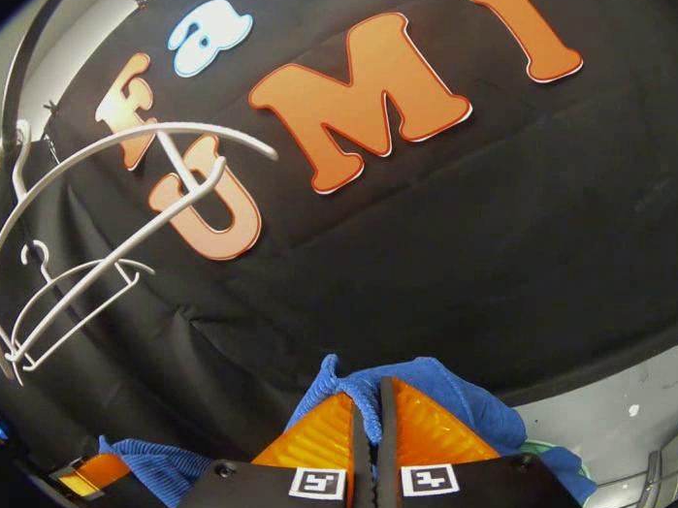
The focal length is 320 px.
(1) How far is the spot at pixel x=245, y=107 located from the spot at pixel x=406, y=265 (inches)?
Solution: 21.1 inches
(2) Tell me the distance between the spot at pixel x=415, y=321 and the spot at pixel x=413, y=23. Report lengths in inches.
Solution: 31.0 inches
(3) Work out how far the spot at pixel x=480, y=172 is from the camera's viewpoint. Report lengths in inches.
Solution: 21.6 inches
